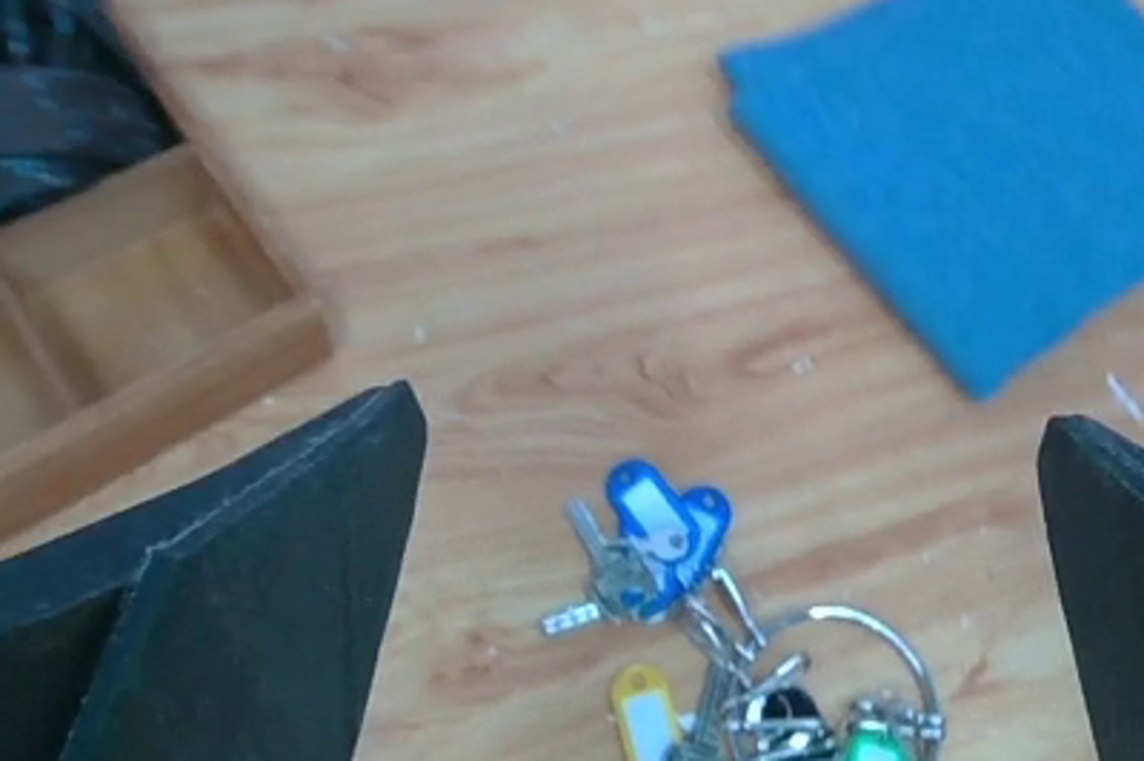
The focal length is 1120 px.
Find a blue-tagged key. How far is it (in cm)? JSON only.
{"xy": [676, 527], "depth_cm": 44.0}
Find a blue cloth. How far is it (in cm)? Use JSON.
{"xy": [1008, 153], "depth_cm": 56.1}
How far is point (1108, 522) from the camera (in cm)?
12.1
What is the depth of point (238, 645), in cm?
9.7
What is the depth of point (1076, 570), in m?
0.132
